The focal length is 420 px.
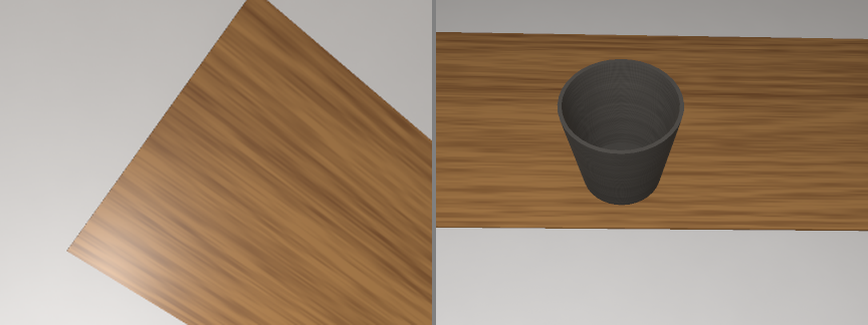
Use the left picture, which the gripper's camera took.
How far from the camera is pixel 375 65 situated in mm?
307

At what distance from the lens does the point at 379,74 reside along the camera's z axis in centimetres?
30.9

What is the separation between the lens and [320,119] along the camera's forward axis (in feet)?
1.008

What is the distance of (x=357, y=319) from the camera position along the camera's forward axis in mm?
354

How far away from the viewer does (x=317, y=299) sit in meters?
0.344

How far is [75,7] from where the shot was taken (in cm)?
26.2

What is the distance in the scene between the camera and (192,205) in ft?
1.003

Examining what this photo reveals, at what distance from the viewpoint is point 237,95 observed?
29.3 centimetres
